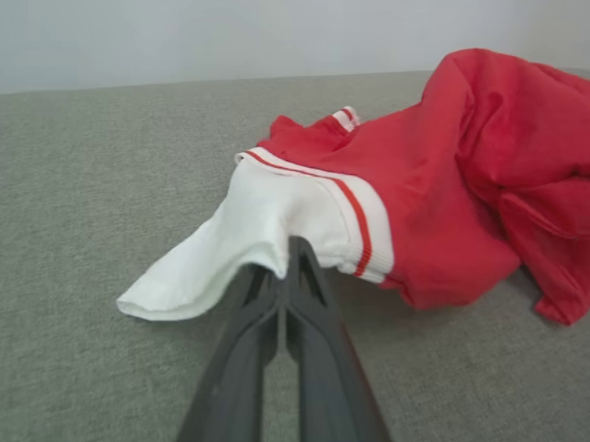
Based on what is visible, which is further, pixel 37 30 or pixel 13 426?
pixel 37 30

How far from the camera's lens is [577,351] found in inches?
7.78

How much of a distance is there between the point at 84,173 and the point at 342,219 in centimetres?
17.9

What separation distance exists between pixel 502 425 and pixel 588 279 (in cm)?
9.1

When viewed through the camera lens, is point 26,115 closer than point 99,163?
No

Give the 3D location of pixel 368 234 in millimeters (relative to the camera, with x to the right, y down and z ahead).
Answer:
(24, 5, 131)

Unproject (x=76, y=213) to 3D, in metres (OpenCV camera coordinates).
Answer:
(-0.121, -0.004, 0.204)

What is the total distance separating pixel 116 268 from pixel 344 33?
1.589 feet

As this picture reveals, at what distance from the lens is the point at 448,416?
0.543 ft

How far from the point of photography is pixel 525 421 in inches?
6.71

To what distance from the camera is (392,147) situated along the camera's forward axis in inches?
7.04

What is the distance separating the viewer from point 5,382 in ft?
0.47

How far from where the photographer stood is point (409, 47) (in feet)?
1.93

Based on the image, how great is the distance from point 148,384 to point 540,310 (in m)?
0.20

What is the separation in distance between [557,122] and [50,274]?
251 millimetres

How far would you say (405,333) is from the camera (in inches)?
7.33

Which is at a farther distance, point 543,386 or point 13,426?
point 543,386

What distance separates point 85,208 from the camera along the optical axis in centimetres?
20.8

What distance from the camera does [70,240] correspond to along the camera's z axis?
0.19 metres

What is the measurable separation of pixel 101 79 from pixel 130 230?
0.36 metres

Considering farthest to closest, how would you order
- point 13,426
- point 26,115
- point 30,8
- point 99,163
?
point 30,8 → point 26,115 → point 99,163 → point 13,426

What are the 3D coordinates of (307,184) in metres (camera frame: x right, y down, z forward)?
(0.004, -0.013, 0.135)

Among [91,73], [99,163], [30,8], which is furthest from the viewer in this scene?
[91,73]
